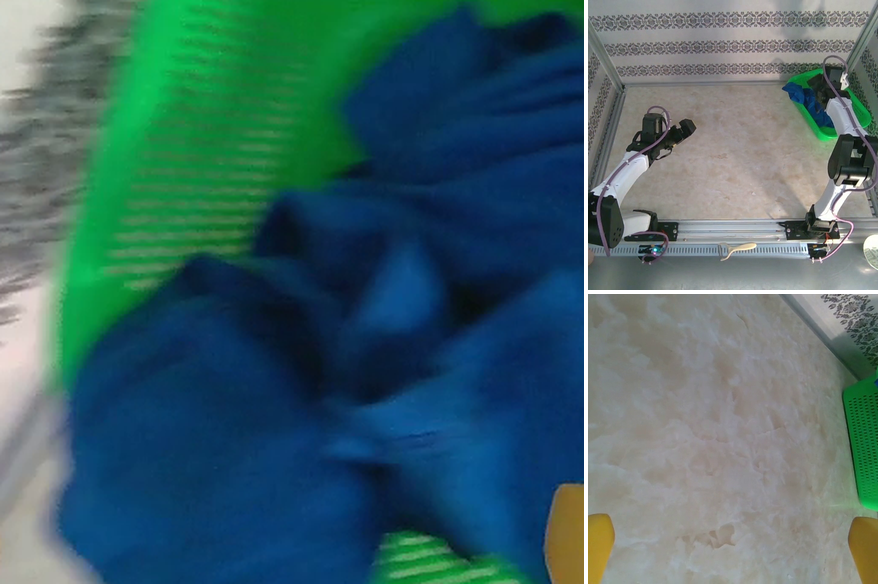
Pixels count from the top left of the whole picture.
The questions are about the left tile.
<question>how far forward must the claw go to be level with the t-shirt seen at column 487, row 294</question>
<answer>4 inches</answer>
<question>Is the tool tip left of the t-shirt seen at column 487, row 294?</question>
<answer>Yes</answer>
